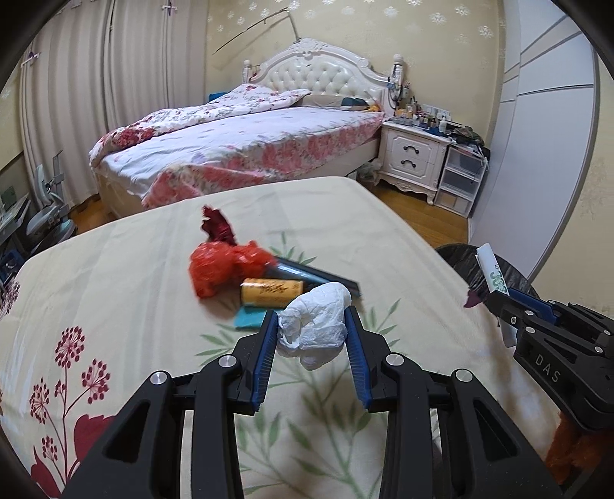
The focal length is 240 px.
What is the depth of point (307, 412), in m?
0.13
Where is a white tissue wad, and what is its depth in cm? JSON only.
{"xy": [312, 331], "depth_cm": 10.3}
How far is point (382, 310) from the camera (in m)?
0.20
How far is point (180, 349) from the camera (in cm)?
16.0
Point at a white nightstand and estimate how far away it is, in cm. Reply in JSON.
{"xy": [412, 154], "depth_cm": 154.4}
